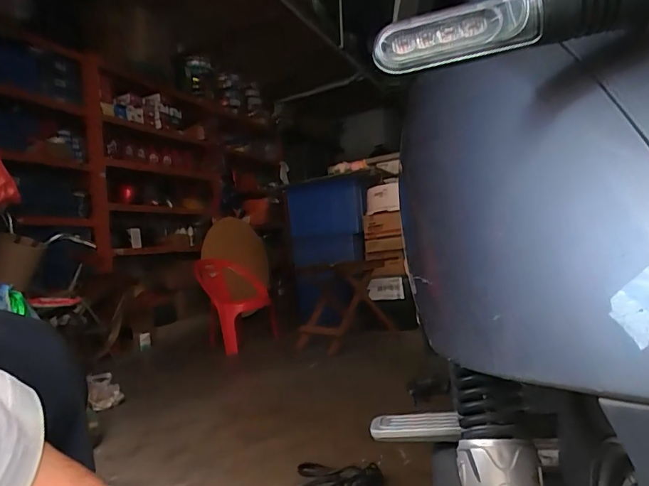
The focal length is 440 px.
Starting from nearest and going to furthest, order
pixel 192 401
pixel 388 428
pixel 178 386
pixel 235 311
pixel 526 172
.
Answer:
1. pixel 526 172
2. pixel 388 428
3. pixel 192 401
4. pixel 178 386
5. pixel 235 311

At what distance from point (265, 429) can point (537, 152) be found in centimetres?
125.7

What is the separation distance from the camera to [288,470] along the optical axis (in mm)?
1023

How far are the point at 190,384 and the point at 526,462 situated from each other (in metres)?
1.92

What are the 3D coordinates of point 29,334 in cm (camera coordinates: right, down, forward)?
(-23.3, 7.2, 34.4)

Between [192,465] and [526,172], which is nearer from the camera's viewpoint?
[526,172]

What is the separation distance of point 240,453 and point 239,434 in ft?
0.48

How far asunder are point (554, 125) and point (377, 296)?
2.63m

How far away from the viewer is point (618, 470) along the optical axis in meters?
0.33

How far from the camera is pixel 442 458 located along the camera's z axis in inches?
17.45

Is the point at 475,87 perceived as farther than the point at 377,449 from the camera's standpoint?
No

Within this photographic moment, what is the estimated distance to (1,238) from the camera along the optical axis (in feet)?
6.13

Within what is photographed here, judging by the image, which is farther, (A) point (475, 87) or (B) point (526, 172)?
(B) point (526, 172)

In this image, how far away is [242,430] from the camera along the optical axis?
4.367 feet

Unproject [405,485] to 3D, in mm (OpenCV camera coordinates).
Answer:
(187, 558, 1024)

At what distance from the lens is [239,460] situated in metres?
1.13

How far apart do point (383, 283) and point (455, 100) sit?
2614 millimetres

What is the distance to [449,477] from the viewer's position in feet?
1.35

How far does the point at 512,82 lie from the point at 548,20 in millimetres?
33

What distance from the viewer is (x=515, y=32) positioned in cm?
18.5

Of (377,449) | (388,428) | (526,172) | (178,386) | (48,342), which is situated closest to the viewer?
(526,172)

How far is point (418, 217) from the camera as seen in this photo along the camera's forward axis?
37.1cm

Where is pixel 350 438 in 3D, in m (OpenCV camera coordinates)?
(0.065, 0.495, 1.126)
